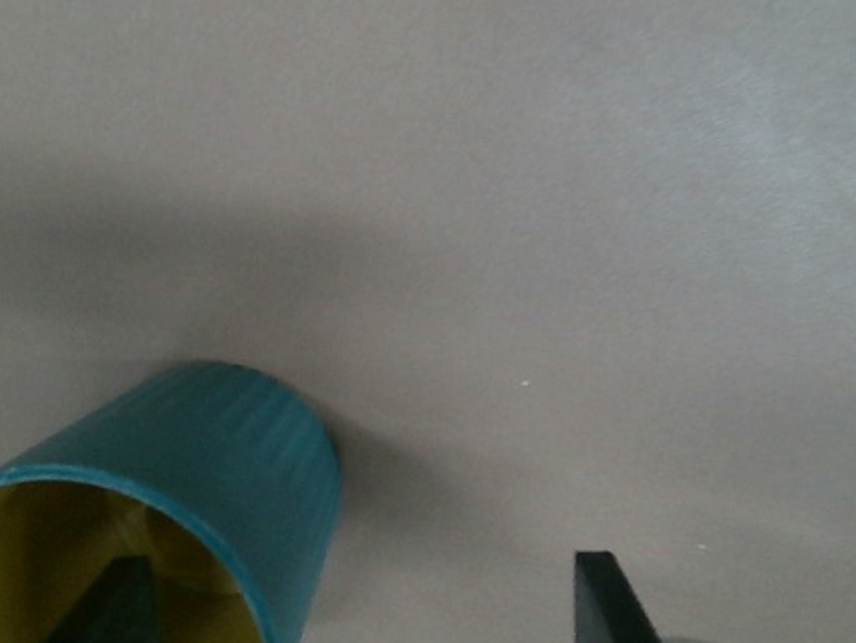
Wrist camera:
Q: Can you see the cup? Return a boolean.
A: True
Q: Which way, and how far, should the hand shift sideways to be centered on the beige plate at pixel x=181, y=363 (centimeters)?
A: I can't answer that: there isn't a beige plate in the photo.
